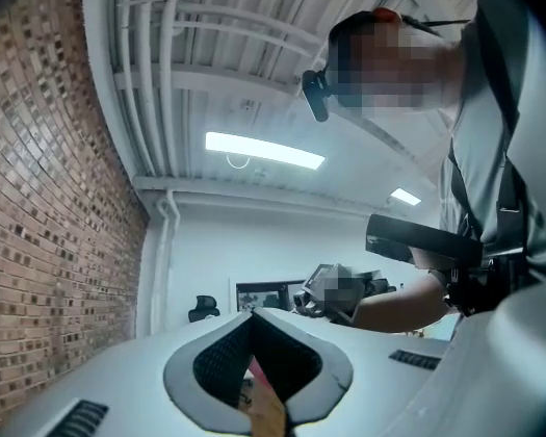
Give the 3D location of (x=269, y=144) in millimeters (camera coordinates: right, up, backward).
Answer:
(-19, 675, -1359)

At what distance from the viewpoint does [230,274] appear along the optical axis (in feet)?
6.938

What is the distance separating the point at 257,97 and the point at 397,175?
111.25 inches

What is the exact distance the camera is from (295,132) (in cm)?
183.0

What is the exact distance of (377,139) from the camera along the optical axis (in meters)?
1.723

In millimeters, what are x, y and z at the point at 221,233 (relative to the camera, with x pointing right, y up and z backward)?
(-801, -230, -2320)

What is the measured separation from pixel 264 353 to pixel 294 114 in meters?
2.015

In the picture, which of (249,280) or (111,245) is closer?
(111,245)

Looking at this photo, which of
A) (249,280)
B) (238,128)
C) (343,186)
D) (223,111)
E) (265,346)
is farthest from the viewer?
(343,186)

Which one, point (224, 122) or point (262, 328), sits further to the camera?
point (224, 122)

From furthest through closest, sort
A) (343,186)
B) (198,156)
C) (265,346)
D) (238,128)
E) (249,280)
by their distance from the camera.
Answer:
(343,186)
(249,280)
(198,156)
(238,128)
(265,346)

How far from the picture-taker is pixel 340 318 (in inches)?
7.37

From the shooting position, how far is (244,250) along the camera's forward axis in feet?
7.765

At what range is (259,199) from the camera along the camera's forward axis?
88.21 inches

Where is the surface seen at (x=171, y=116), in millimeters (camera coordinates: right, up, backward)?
(-864, 923, -1079)

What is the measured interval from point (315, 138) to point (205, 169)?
158.3cm

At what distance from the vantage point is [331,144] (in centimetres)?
200.4

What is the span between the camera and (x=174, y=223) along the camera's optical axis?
1.959 meters

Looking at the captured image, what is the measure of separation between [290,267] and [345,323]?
8.135 ft

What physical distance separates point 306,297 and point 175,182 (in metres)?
1.984

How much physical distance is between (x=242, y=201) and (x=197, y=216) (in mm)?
785

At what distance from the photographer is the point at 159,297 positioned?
57.01 inches

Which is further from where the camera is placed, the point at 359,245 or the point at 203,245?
the point at 359,245
